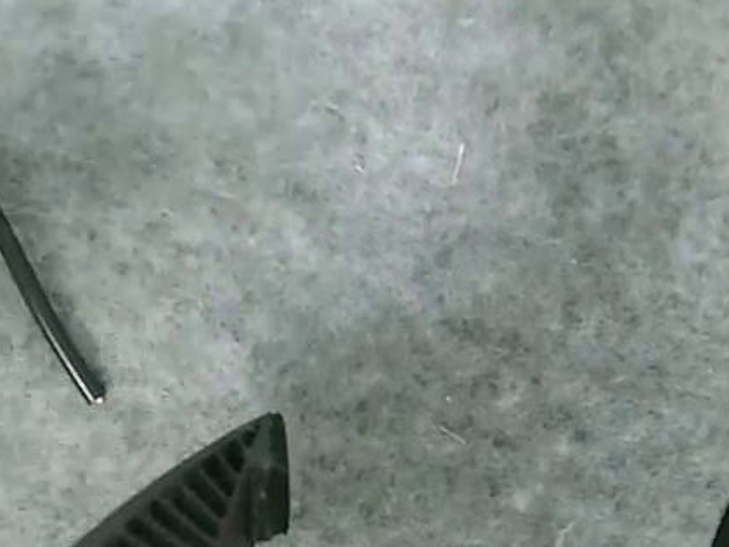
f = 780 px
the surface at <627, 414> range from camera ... 15.1 cm
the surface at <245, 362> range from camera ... 14.2 cm
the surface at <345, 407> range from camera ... 14.4 cm
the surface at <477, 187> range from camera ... 15.0 cm
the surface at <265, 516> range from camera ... 11.2 cm
